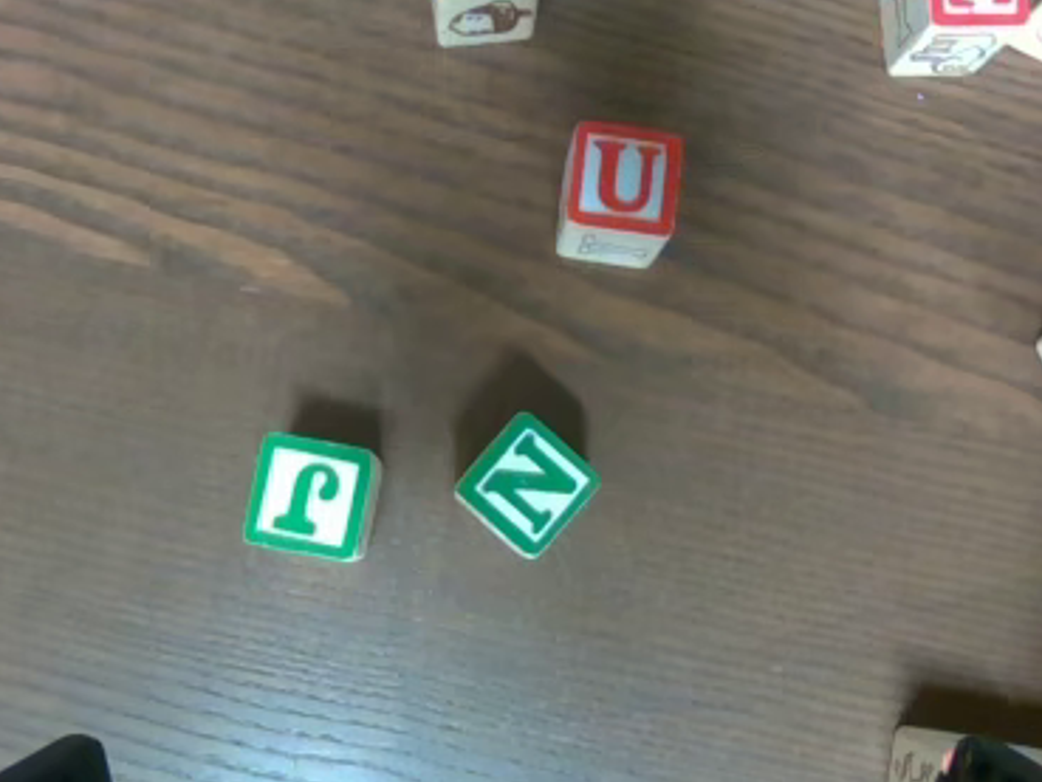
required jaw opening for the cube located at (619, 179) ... 31 millimetres.
